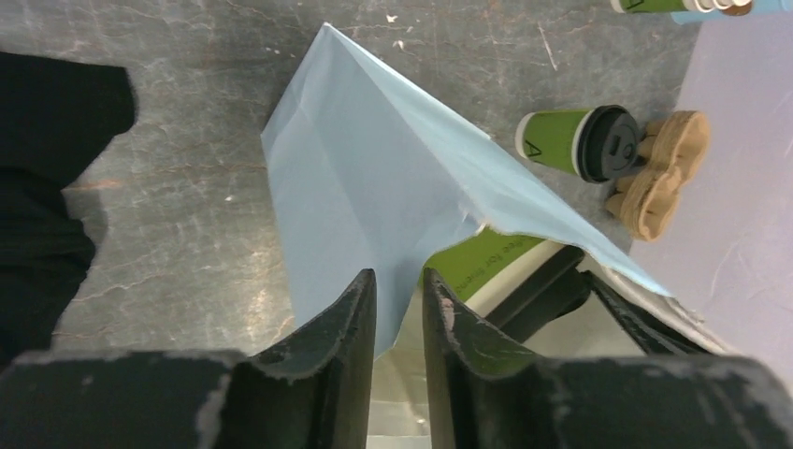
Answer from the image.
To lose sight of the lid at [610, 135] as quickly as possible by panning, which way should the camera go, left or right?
left
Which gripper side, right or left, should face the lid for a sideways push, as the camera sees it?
right
